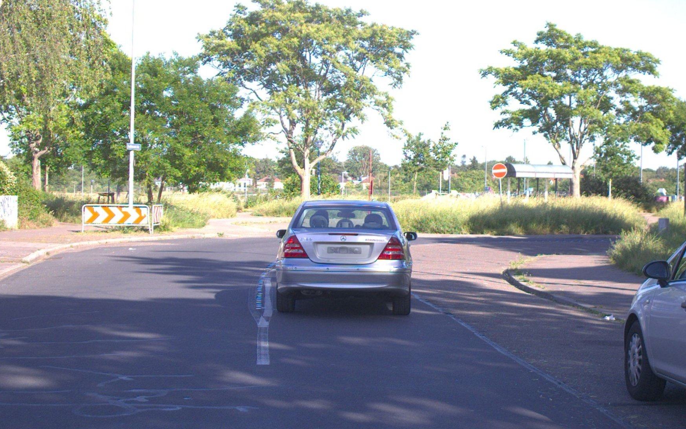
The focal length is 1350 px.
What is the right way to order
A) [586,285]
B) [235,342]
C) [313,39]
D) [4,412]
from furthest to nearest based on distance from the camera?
[313,39] > [586,285] > [235,342] > [4,412]

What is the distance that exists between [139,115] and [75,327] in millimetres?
39916

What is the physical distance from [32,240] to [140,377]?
86.5 feet

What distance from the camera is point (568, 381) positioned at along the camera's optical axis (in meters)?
11.2

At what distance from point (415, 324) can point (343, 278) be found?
105 centimetres

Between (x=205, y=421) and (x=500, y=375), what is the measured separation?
11.3 feet

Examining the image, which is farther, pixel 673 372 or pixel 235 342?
pixel 235 342

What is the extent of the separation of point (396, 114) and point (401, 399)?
207 ft

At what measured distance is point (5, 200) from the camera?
138ft

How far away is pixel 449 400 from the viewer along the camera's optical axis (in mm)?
10036

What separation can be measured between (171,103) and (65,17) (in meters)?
5.82

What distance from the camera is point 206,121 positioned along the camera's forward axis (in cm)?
5234

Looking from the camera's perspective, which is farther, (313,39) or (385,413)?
(313,39)

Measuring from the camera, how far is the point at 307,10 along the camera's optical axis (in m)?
75.2

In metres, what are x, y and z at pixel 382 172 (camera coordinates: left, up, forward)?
(-2.15, 2.27, 72.96)

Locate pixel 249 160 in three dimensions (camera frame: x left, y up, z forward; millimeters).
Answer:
(3499, 2012, 50444)

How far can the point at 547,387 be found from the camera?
1091cm

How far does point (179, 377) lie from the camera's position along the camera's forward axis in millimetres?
11206

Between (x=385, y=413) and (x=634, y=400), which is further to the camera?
(x=634, y=400)

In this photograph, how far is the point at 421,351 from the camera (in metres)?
13.2

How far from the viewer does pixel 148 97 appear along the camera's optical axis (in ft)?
163

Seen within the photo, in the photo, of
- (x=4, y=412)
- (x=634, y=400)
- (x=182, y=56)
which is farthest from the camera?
(x=182, y=56)

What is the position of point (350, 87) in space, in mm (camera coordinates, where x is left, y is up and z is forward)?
(-416, 7275, 77919)
